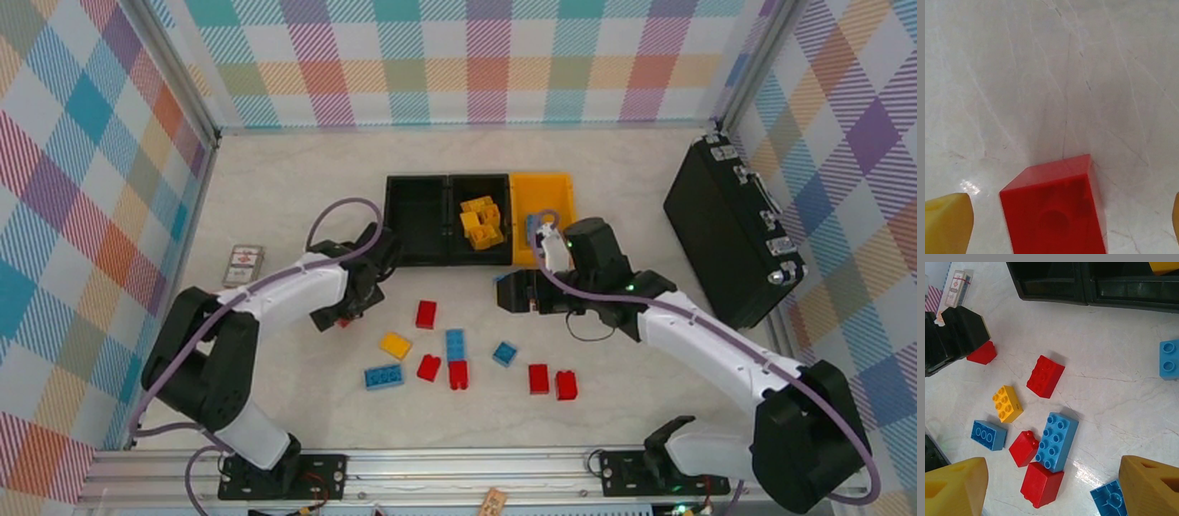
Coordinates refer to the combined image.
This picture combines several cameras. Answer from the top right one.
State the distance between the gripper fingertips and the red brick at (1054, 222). 0.3 inches.
